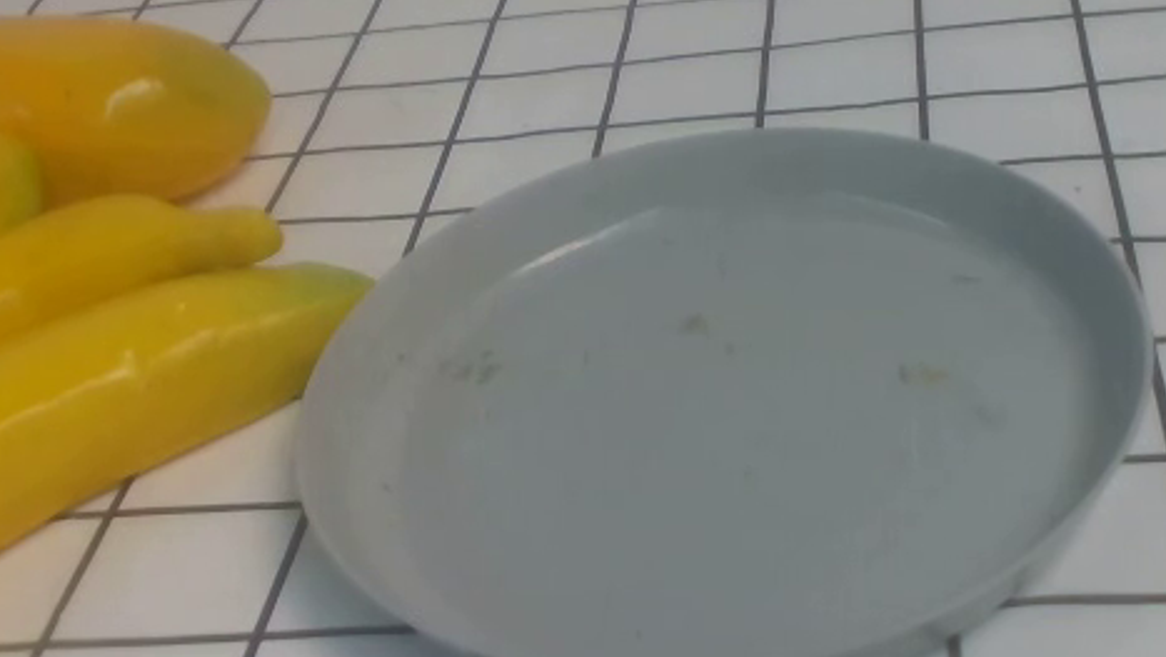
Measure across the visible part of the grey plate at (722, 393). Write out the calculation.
Actual size ≈ 18.3 cm
Edge pixels: (299, 475), (1155, 361)
Size in pixels = √((1155 - 299)² + (475 - 361)²) = 864 px
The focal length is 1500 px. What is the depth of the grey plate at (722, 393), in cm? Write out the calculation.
Depth = focal length · actual size / size in pixels = 1500 · 18.3 / 864 = 31.8 cm
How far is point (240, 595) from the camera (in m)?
0.320
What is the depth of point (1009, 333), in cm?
34.7
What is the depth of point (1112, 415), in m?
0.316
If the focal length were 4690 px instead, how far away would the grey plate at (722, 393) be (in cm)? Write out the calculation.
Depth = focal length · actual size / size in pixels = 4690 · 18.3 / 864 = 99.3 cm
